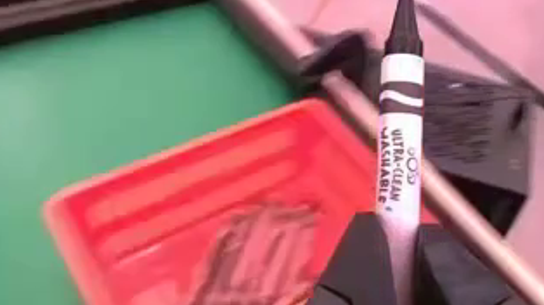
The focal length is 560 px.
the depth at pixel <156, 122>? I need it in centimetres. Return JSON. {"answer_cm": 39.8}
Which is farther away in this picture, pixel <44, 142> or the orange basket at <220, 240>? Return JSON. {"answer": "pixel <44, 142>"}
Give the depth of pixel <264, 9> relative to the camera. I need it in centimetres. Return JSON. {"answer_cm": 47.3}
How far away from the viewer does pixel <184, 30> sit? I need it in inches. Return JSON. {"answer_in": 18.6}
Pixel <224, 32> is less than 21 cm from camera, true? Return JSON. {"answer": false}
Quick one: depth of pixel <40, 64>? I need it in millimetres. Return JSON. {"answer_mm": 431}
